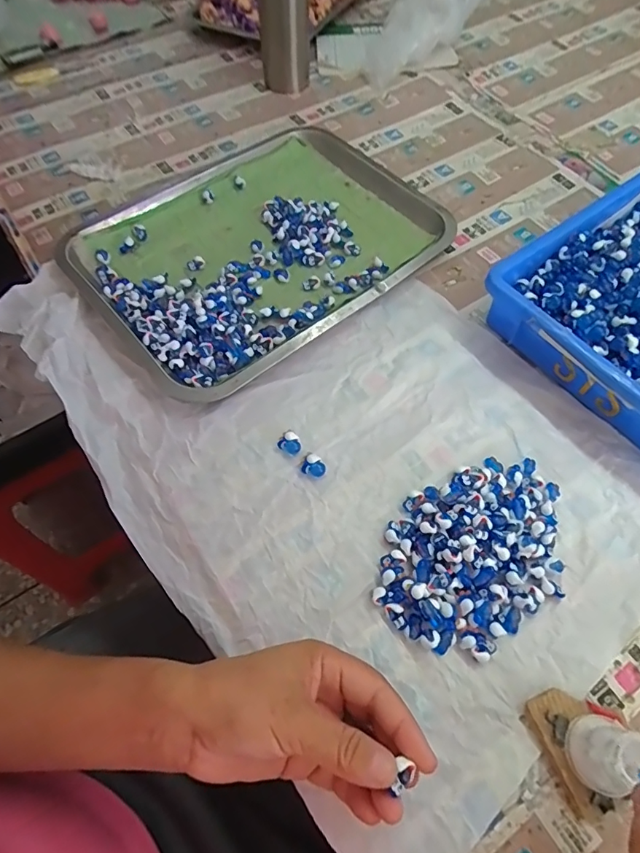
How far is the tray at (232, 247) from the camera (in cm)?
48.5
